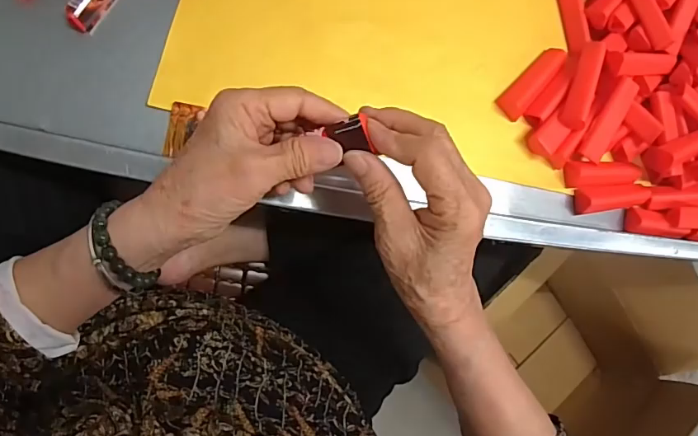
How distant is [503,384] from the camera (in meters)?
0.312

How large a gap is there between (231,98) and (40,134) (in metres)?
0.169

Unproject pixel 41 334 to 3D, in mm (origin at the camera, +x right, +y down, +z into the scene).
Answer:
(-184, 74, 259)

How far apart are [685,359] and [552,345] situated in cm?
30.9

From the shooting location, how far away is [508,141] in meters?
0.418

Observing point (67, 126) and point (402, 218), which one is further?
point (67, 126)

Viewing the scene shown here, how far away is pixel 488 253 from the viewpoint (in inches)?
23.71

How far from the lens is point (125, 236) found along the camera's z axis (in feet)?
0.861

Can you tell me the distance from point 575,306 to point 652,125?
71.6 cm

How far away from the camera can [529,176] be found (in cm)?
42.1

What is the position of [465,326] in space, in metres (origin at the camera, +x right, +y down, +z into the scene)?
(0.069, 0.067, 0.301)

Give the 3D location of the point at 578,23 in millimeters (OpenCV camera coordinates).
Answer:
(216, -182, 422)

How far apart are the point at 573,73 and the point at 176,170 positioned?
0.344 metres

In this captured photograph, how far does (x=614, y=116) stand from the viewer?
0.406 meters

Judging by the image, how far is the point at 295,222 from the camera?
60.0cm

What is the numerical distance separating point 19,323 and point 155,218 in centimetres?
11.1

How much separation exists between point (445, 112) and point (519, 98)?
2.85 inches

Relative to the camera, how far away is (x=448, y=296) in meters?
0.284

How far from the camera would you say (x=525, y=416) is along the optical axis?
12.41 inches
